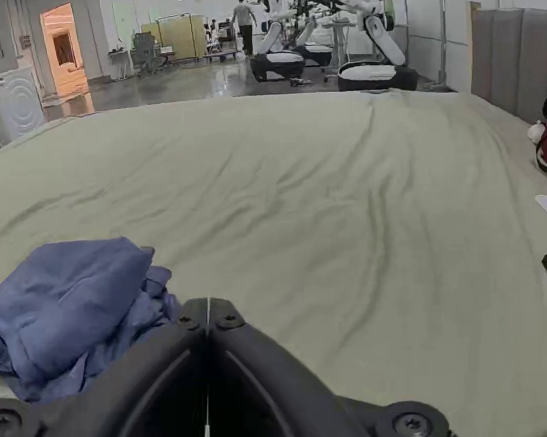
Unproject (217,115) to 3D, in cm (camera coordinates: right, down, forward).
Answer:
(-17.3, -32.6, 89.6)

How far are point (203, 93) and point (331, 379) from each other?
13.003ft

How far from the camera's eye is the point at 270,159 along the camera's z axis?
58.5 cm

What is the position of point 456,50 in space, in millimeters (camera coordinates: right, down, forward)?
(2006, -1605, 2457)

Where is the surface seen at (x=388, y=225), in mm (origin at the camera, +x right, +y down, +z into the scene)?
(157, 13, 395)

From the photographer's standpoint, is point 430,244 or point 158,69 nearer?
point 430,244

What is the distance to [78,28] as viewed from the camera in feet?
16.441

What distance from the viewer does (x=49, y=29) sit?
16.346ft

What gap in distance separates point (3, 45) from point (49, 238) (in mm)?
8423

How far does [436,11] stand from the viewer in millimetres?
2537

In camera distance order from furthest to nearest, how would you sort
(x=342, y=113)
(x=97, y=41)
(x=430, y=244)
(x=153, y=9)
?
(x=153, y=9) → (x=97, y=41) → (x=342, y=113) → (x=430, y=244)

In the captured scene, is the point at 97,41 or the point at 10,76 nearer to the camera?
the point at 10,76

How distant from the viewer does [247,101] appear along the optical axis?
40.83 inches

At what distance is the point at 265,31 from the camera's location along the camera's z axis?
3.664 m

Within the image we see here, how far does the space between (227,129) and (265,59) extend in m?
3.234

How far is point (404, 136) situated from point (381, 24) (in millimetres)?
2146

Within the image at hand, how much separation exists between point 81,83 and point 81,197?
7.662 metres

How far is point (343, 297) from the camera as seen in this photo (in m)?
0.302

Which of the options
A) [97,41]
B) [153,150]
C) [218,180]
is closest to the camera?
[218,180]

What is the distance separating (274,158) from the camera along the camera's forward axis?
58.8 cm

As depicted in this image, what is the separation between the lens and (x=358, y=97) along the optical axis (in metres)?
0.990

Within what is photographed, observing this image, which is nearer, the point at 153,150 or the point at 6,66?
the point at 153,150

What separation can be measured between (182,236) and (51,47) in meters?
8.425
